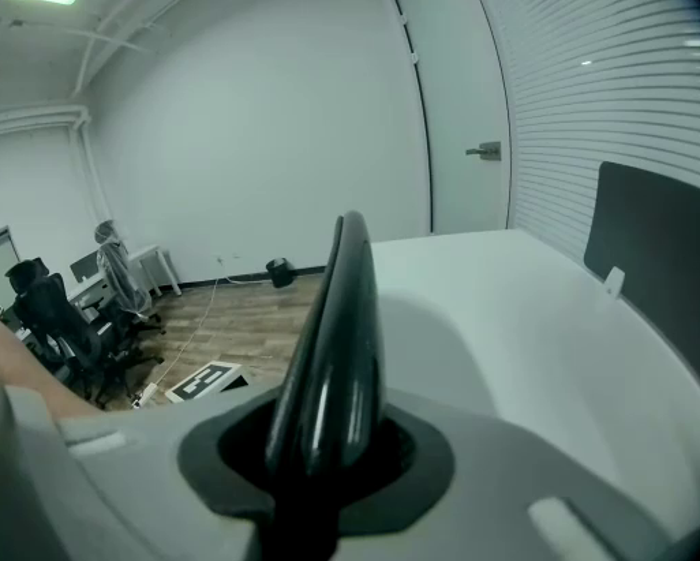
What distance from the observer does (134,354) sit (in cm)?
118.4

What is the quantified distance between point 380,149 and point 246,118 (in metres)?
1.209

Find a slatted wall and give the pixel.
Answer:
(592,53)

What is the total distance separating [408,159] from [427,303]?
1.619 m

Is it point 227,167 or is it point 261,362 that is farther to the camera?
point 227,167

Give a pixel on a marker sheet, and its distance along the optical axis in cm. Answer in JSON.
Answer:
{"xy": [203, 381], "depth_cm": 15.2}

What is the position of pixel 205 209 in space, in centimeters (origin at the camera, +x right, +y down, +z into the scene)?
(-152.4, -76.8, 179.6)

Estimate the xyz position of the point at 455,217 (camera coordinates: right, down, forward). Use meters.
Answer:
(0.659, -0.384, 1.206)

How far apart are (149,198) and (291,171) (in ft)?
6.095

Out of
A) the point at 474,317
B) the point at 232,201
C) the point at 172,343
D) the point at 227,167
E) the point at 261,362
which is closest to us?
the point at 474,317

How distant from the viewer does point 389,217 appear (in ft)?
6.079

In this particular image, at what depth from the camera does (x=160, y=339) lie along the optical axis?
1.448 meters

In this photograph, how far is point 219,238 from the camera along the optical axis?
1970 mm

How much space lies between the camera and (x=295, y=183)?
1705 millimetres

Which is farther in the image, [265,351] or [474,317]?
[265,351]

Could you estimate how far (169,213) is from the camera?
5.862 feet

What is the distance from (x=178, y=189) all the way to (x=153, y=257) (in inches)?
44.07

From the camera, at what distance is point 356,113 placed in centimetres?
139.5

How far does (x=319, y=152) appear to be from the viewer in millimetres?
1564
